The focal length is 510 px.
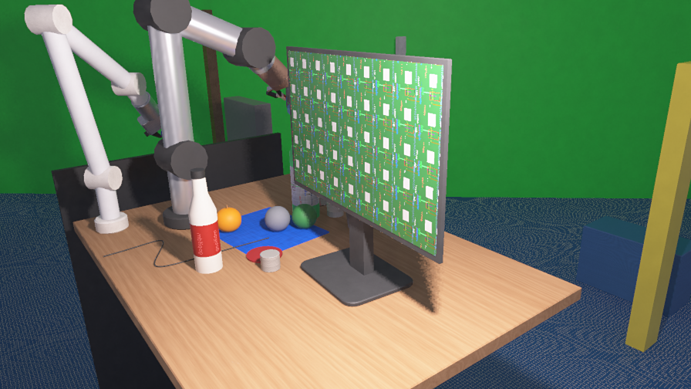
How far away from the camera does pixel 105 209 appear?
53.02 inches

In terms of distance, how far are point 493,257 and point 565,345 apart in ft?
4.80

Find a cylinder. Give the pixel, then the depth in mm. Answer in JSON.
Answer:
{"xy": [270, 260], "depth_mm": 1121}

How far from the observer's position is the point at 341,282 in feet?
3.48

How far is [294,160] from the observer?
124.4cm

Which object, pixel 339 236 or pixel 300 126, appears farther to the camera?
pixel 339 236

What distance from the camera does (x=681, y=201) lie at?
6.891ft

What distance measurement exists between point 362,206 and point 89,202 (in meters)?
1.00

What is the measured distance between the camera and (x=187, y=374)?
2.663ft

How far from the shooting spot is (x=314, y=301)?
1012 mm

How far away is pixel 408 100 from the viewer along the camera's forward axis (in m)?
0.83

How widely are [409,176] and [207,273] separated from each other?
534 millimetres

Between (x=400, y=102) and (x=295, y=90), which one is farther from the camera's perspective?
(x=295, y=90)

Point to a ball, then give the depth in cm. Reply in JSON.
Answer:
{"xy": [277, 218], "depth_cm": 130.8}

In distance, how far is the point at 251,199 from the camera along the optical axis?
158.9 centimetres

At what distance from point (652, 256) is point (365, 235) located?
168.7cm

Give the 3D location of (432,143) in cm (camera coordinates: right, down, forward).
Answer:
(13.6, -8.1, 80.3)

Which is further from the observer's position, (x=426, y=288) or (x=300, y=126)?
(x=300, y=126)

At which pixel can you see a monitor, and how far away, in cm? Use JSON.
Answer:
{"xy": [372, 158], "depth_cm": 95.6}

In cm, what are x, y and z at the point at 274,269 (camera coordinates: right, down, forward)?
(-15.8, 16.6, 113.1)
